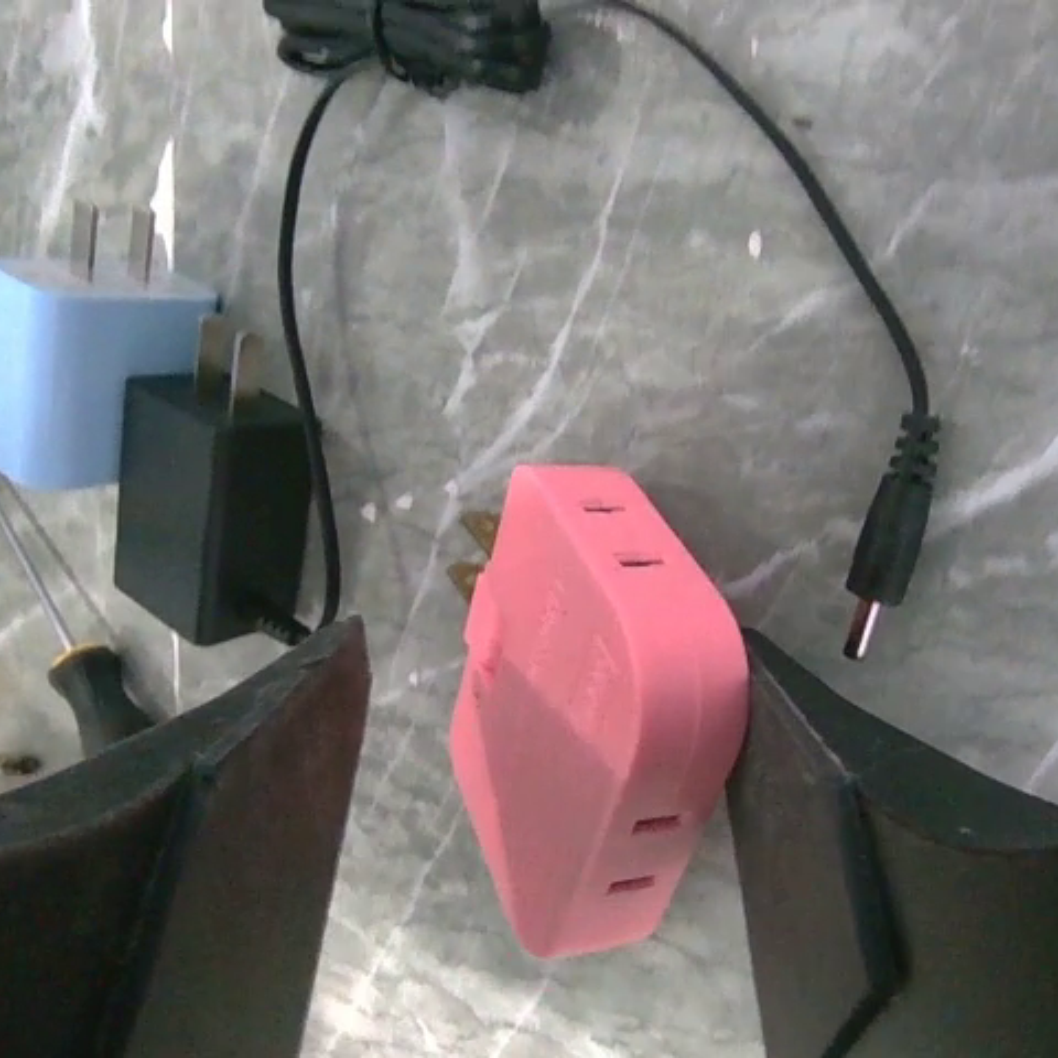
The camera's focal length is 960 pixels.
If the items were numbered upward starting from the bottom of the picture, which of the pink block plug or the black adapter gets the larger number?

the black adapter

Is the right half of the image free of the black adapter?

yes

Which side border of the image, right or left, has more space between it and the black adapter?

right

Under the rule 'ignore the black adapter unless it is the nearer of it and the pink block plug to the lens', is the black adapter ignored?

yes

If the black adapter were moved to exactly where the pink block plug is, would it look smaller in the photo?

no

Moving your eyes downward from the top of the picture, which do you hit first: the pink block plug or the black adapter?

the black adapter

